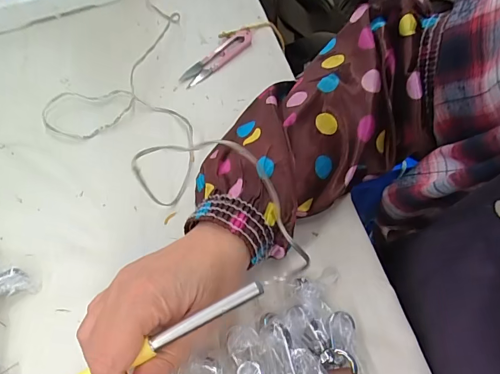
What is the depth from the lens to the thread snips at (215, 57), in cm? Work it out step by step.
Edge pixels: (185, 83), (250, 31)
Real size across the view: about 9.5 cm
Size in the image = sqrt((250 - 185)^2 + (83 - 31)^2) = 83 px
Focal length: about 360 px
Distance from the camera = focal length * real size / size in the image = 360 * 9.5 / 83 = 41.2 cm
